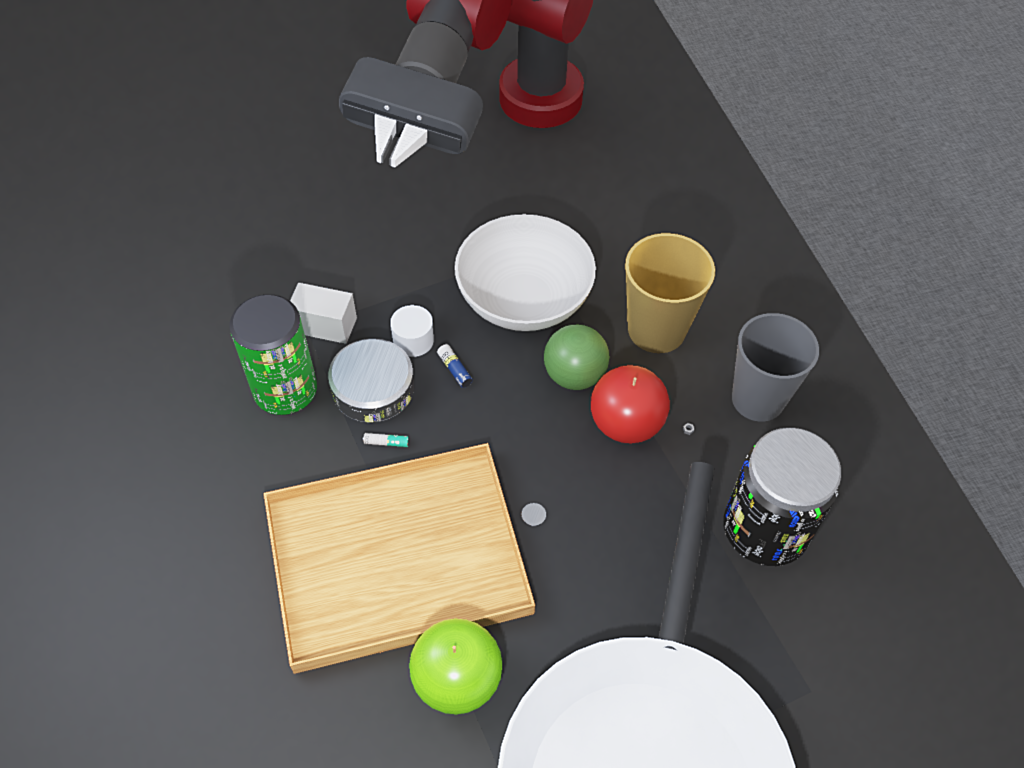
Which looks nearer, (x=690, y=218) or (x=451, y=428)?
(x=451, y=428)

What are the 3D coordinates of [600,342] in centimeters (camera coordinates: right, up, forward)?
(8.9, 4.2, 106.4)

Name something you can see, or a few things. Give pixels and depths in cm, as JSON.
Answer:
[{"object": "cylinder", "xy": [412, 330], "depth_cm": 110.1}]

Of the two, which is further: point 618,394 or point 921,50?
point 921,50

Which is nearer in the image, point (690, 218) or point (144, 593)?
point (144, 593)

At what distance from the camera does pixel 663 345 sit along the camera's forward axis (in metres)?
1.11

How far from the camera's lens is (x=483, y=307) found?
1.14 meters

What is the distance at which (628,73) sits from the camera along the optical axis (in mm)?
1374

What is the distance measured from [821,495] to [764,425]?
19.2cm

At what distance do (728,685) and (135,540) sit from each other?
56.0 centimetres

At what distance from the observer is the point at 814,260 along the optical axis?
1.20 metres

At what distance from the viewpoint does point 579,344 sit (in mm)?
1053

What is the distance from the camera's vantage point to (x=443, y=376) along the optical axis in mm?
1109

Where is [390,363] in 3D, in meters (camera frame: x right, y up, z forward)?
(-0.123, 0.021, 1.075)

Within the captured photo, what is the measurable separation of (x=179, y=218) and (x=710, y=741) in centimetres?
81.2

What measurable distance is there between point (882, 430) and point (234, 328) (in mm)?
651

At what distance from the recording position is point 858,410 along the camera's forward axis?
3.584 feet

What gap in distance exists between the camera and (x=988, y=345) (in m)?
2.18
